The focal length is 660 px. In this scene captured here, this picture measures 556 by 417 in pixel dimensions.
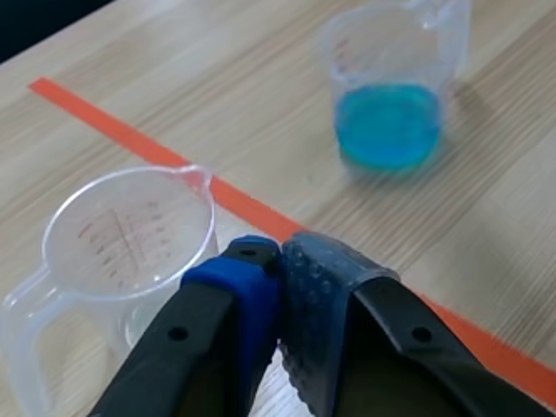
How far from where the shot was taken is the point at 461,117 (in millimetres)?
506

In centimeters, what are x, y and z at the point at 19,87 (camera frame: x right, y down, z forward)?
(-24.9, -11.7, 61.9)

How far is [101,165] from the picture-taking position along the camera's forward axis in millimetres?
517

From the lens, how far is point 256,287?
0.089 m

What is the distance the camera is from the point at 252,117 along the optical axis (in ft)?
1.767

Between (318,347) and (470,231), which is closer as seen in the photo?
(318,347)

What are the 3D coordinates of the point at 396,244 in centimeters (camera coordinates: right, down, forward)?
(7.4, 2.3, 42.1)

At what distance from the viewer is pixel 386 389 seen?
0.250 feet

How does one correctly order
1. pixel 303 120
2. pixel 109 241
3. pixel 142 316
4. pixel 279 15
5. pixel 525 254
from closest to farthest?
pixel 142 316 < pixel 109 241 < pixel 525 254 < pixel 303 120 < pixel 279 15

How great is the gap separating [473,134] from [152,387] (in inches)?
18.07

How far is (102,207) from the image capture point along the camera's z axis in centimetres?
36.8

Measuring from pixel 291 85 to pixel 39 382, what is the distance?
0.325 m

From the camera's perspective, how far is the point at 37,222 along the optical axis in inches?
18.76

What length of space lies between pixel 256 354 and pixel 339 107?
374 mm

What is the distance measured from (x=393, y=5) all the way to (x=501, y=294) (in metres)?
0.213

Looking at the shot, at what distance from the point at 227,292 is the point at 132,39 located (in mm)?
620

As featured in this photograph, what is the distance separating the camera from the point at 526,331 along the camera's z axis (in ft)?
1.200

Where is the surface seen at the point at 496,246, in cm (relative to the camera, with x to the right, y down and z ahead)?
(13.3, 2.3, 41.2)

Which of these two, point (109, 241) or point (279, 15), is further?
point (279, 15)

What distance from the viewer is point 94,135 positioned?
546 millimetres

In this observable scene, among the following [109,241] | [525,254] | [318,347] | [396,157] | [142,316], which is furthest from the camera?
[396,157]
